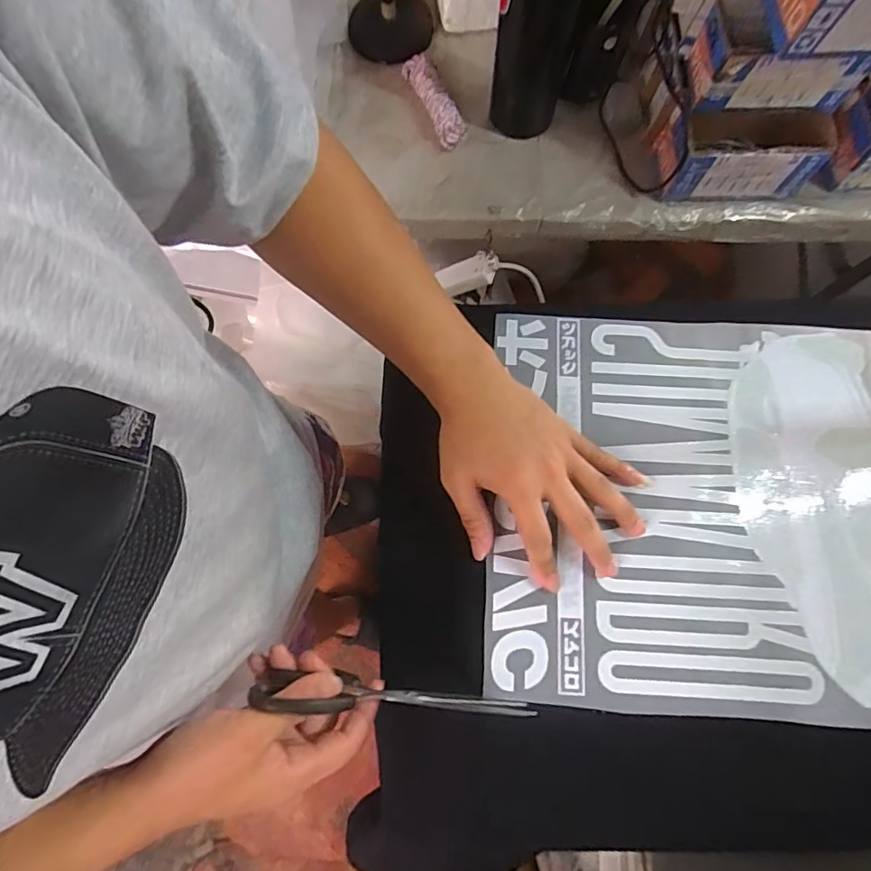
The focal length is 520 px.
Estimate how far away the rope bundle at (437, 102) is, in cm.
63.6
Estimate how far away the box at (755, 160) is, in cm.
58.5
